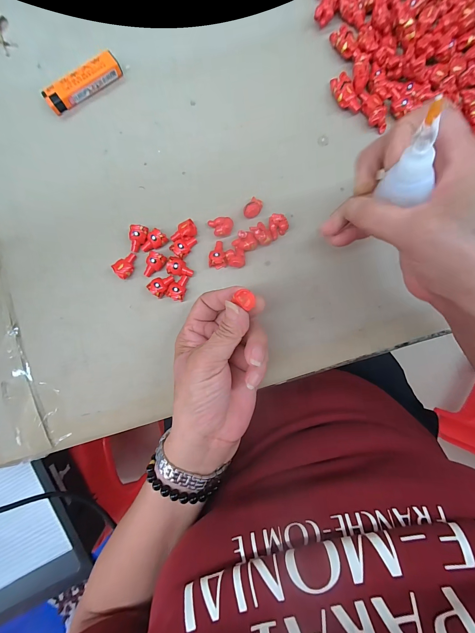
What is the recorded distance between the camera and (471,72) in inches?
10.15

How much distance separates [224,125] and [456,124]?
0.672 ft

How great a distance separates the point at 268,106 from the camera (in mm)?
274

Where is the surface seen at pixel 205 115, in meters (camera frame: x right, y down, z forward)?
(-0.033, -0.205, 0.276)

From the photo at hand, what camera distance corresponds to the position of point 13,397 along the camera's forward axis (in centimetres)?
26.4

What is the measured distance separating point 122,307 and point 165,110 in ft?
0.68

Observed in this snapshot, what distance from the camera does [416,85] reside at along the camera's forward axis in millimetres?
259

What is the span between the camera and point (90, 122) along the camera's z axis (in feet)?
0.91

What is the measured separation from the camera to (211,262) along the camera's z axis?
0.26m

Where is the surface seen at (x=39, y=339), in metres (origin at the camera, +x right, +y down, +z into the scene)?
(-0.195, 0.023, 0.266)

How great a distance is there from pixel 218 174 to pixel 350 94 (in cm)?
14.4

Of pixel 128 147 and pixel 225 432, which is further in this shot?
pixel 128 147

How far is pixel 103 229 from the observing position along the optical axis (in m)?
0.27

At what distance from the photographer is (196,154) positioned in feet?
0.90

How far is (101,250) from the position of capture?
26.7cm

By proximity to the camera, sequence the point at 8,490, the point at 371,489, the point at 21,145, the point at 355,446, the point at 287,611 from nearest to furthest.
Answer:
the point at 287,611, the point at 371,489, the point at 355,446, the point at 21,145, the point at 8,490

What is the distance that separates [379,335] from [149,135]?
307mm

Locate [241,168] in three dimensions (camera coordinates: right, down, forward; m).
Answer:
(0.004, -0.151, 0.276)

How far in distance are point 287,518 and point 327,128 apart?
1.119ft

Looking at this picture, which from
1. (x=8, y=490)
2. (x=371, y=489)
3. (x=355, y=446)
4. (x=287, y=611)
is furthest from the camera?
(x=8, y=490)

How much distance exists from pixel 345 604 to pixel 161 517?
0.481ft

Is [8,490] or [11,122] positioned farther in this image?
[8,490]

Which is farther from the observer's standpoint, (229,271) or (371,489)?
(229,271)
